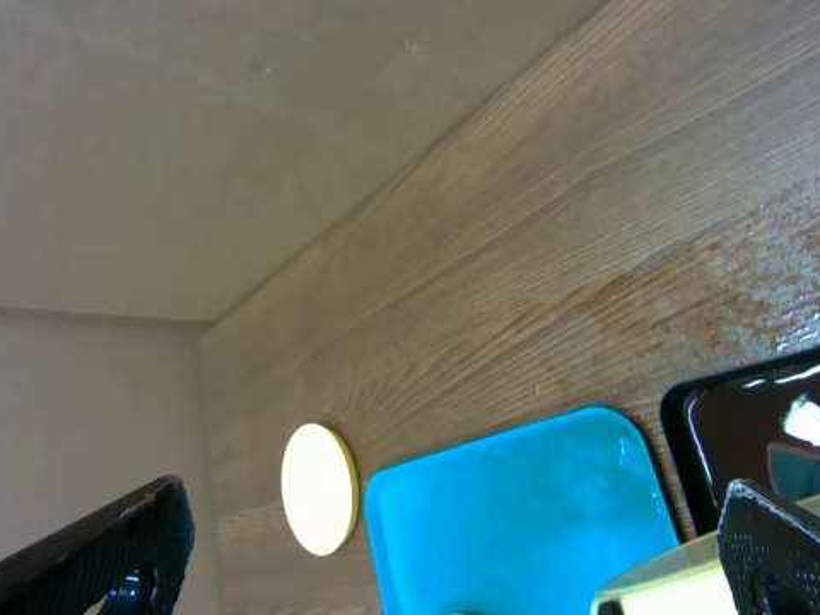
Query: In this wrist-cam shot, is the glossy black tray at pixel [774, 427] on the left or the right side of the fingers?
A) right
B) left
Result: A
Query: Forward gap along the approach axis between gripper tips and the glossy black tray at pixel [774, 427]?
A) 39.9 centimetres
B) 59.1 centimetres
C) 87.7 centimetres
D) 26.9 centimetres
Result: D
